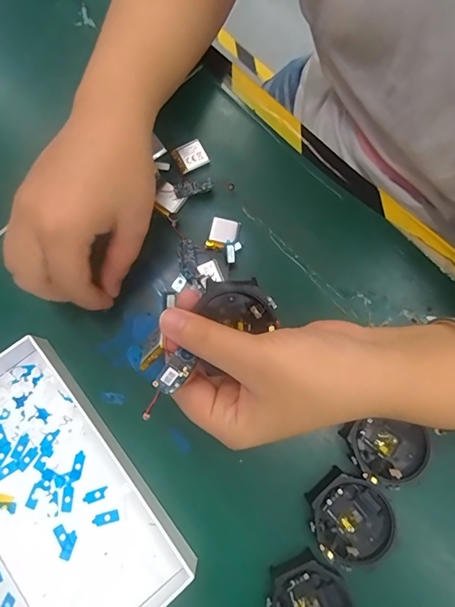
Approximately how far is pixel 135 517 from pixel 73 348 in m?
0.116

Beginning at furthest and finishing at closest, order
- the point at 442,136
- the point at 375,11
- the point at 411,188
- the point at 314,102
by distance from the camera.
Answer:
the point at 314,102, the point at 411,188, the point at 442,136, the point at 375,11

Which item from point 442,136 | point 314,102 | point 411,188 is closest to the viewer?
point 442,136

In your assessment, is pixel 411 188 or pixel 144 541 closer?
pixel 144 541

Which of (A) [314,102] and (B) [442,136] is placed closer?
(B) [442,136]

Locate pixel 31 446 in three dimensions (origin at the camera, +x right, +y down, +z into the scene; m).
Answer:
(-0.128, 0.093, 0.273)

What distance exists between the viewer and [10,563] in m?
0.260

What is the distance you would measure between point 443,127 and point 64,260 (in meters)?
0.249

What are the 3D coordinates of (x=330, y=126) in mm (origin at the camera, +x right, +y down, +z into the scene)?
(99, -170, 388)

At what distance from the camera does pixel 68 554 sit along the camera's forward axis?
26.1cm

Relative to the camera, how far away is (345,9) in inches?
10.17

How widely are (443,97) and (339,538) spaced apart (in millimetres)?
276

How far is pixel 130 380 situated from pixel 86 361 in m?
0.033

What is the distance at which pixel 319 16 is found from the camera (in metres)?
0.291

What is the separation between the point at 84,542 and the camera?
26.3 centimetres

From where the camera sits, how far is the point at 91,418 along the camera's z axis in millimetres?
276

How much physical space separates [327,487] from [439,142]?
0.773 feet

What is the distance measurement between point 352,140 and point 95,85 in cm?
23.2

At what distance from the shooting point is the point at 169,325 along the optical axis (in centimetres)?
20.9

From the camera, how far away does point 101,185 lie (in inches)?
8.94

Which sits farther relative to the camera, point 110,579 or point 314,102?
point 314,102

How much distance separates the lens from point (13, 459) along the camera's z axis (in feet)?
0.893

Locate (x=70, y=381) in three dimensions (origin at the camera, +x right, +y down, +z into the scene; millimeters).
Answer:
(-106, 52, 280)
